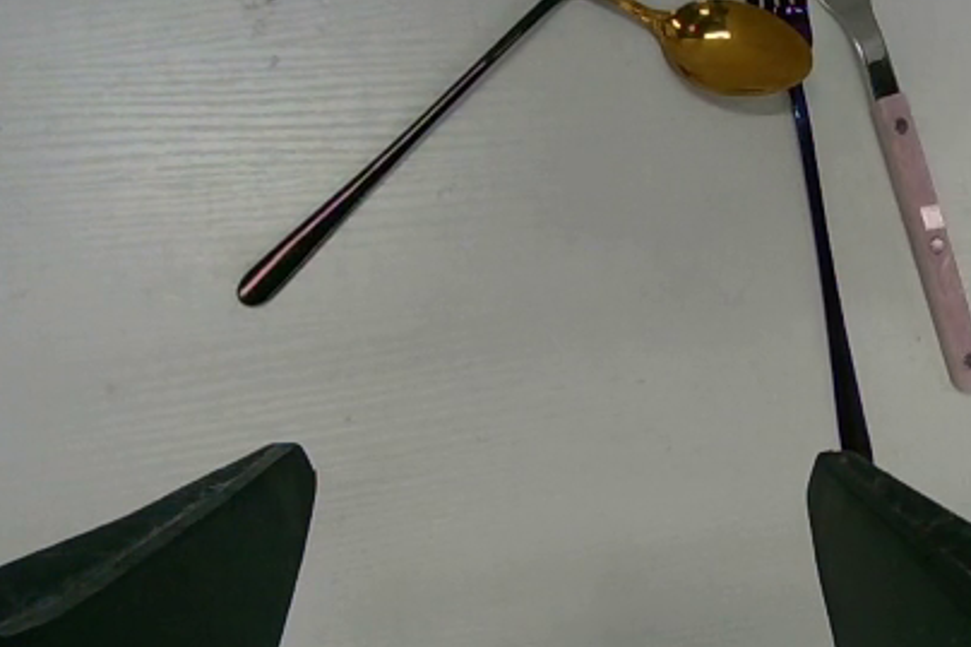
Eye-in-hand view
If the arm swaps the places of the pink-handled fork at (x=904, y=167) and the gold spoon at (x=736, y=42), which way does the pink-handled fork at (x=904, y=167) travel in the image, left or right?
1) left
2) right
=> 1
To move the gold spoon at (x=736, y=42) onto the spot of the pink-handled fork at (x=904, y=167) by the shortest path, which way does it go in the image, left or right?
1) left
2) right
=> 2
